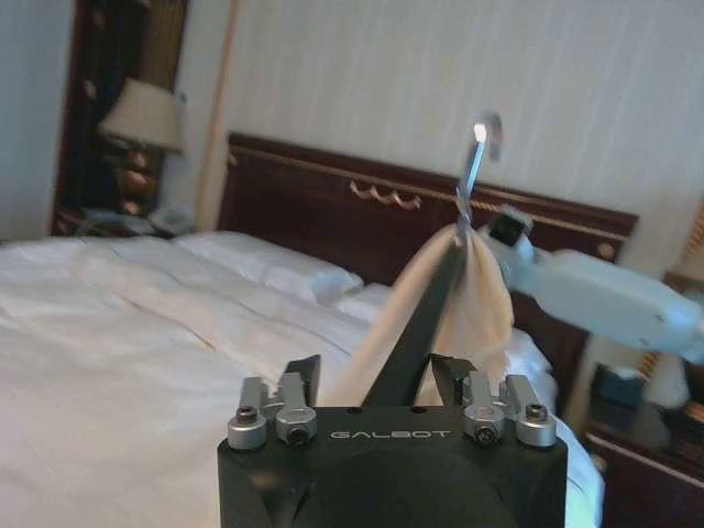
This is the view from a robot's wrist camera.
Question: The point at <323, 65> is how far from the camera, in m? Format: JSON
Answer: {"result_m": 2.126}

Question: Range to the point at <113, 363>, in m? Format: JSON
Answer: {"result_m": 0.856}

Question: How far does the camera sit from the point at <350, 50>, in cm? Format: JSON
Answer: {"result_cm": 205.6}

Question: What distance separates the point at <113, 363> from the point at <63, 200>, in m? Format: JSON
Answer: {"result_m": 3.025}

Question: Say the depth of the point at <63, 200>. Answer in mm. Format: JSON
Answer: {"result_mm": 3241}

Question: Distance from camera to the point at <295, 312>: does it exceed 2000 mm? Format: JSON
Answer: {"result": false}

